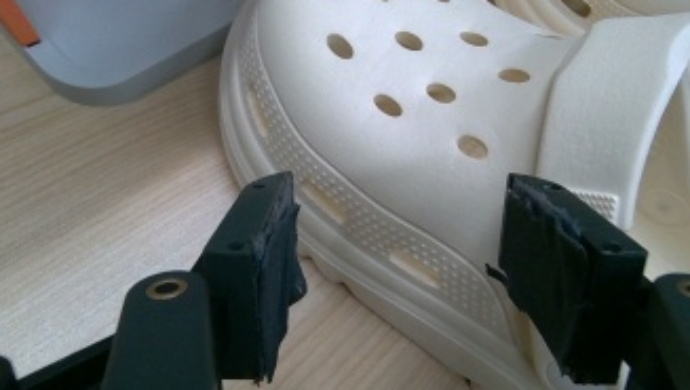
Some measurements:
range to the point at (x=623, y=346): 3 inches
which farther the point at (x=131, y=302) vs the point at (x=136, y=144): The point at (x=136, y=144)
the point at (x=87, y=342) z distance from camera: 6 inches
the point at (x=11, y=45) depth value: 7 inches
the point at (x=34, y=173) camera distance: 7 inches
